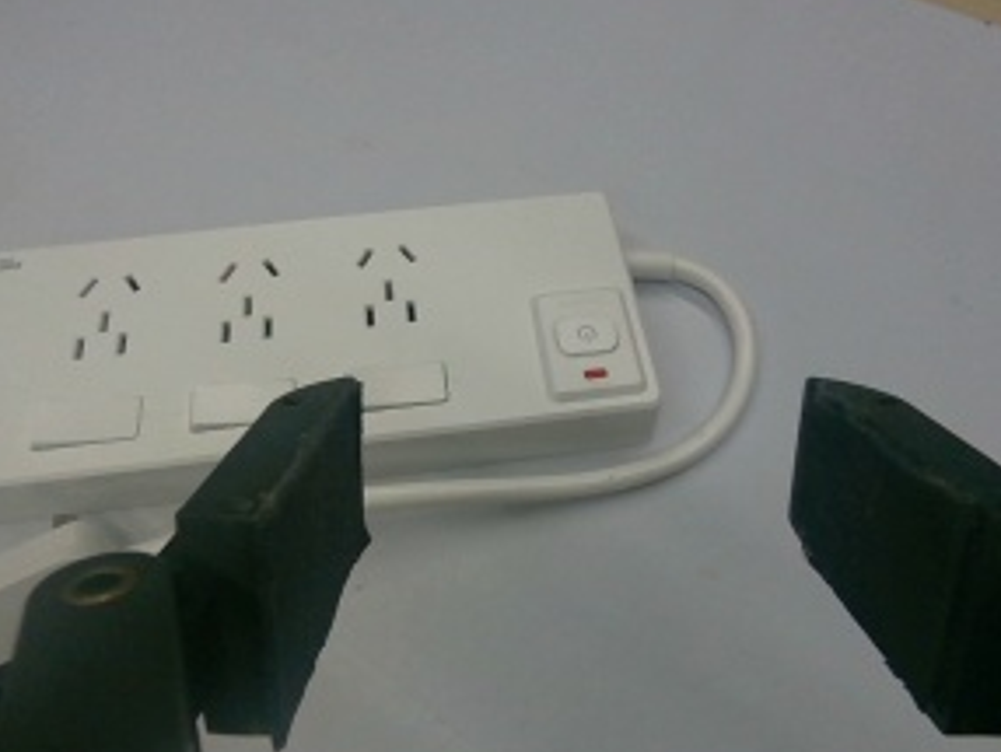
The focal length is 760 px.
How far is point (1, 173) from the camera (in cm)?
30.1
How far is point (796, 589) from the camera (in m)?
0.217
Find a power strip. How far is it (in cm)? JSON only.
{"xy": [127, 344], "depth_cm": 23.0}
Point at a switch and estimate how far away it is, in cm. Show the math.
Pixel: (92, 421)
Opposite edges: (28, 426), (136, 420)
Apparent size = sqrt((136 - 28)^2 + (426 - 420)^2) = 108 px
True size: about 3.0 cm
Distance from the camera = focal length * true size / apparent size = 760 * 3.0 / 108 = 21.1 cm
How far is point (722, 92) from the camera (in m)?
0.327
